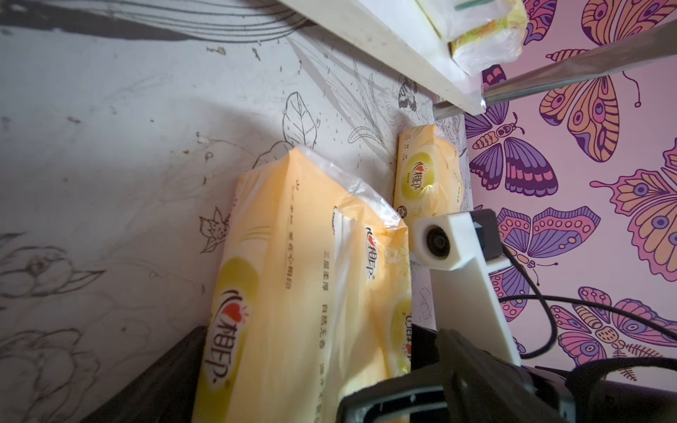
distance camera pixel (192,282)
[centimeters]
9.3
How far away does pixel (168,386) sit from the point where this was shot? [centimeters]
6.8
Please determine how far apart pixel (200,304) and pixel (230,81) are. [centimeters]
9.3
